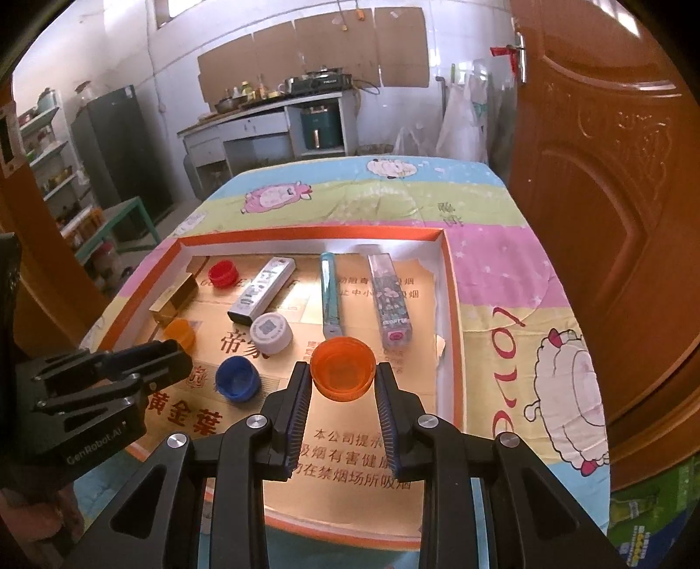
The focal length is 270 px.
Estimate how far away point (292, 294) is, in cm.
22.9
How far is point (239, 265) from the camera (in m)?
0.272
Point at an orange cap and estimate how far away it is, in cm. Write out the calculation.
Position in the image: (343, 370)
Edges: (343, 336), (343, 402)
Span in the image = 402 - 336 = 66 px
True span ~ 3.1 cm
Distance = focal length * true span / span in the image = 270 * 3.1 / 66 = 12.7 cm
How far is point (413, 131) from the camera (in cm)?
103.2
